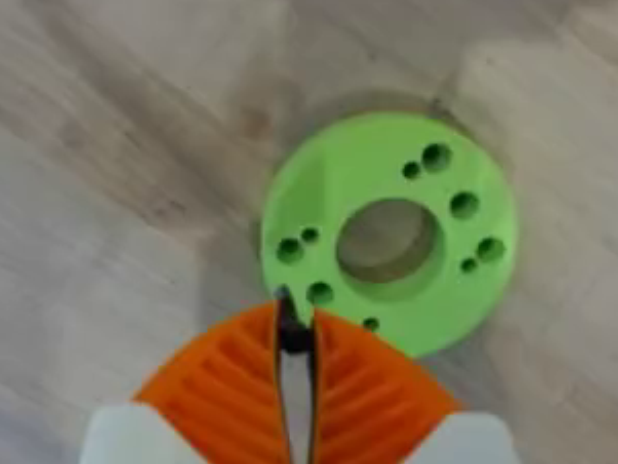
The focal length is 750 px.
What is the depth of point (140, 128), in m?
0.259
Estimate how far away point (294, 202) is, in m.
0.252
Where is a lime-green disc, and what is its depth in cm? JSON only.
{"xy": [384, 157], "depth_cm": 24.5}
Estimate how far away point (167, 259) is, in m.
0.279
